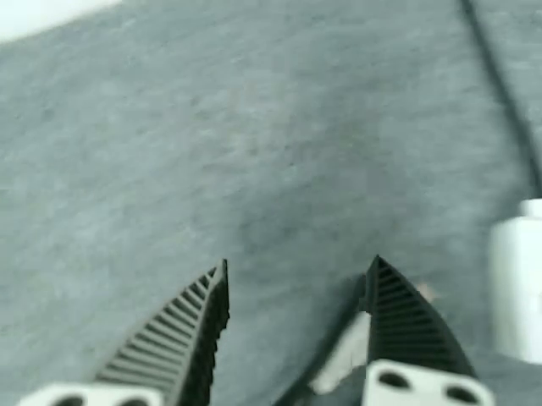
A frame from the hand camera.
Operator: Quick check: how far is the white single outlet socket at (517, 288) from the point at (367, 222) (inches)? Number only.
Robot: 2
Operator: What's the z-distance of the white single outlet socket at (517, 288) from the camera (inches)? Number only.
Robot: 5
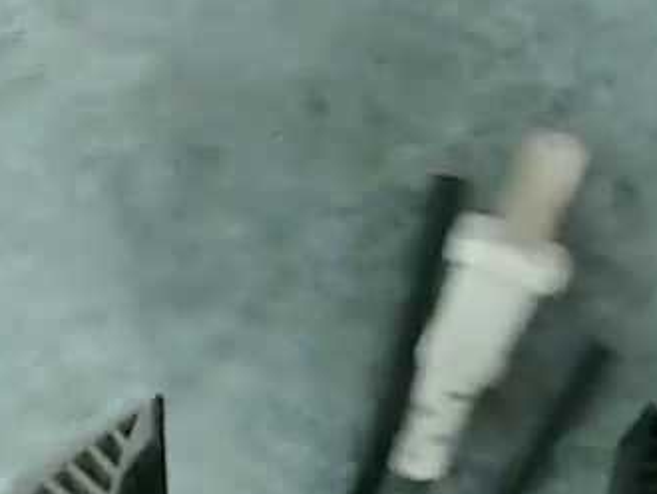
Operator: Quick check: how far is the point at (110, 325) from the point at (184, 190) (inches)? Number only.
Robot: 1
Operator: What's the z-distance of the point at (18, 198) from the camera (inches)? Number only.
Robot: 6
